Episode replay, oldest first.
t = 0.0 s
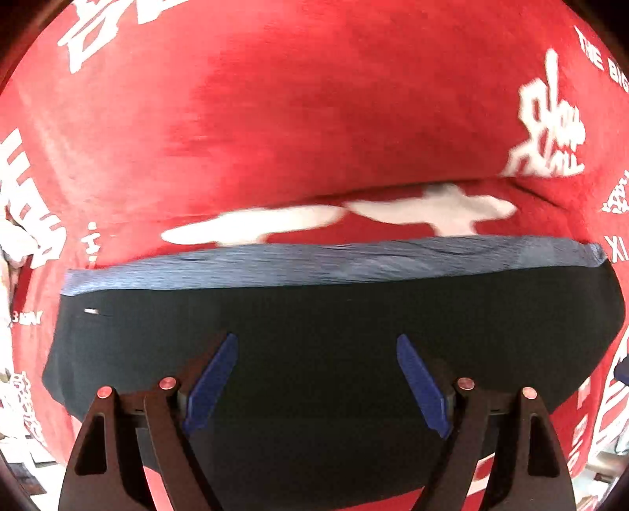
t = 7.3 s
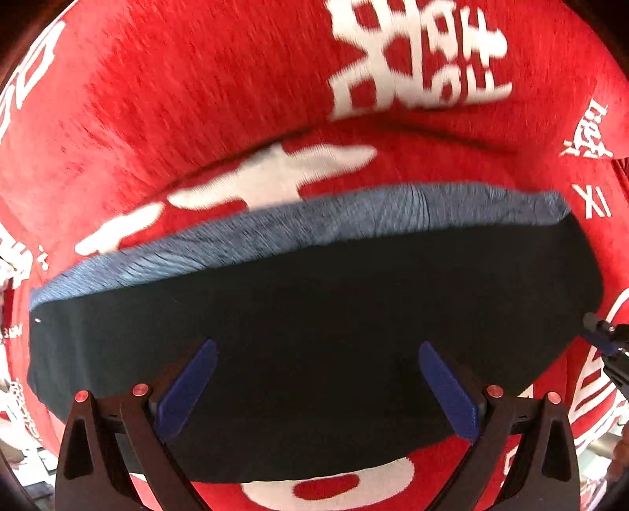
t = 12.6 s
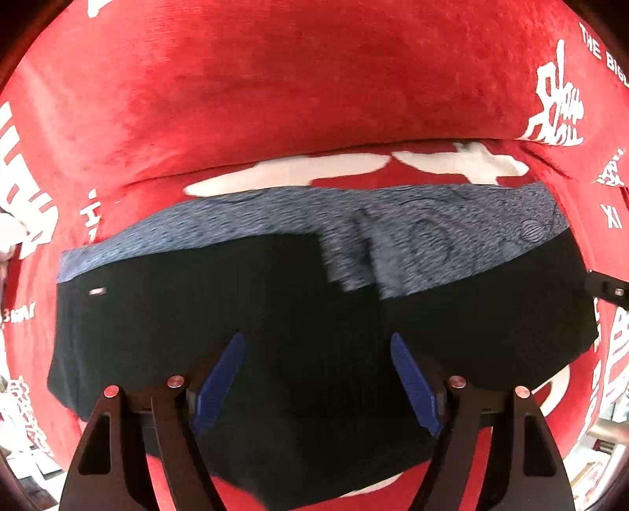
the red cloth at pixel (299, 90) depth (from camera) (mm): 163
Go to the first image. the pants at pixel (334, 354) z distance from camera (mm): 162
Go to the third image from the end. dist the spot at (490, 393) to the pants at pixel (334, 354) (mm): 113
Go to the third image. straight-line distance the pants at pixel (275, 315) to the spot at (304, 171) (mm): 114
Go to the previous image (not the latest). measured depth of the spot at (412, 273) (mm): 154
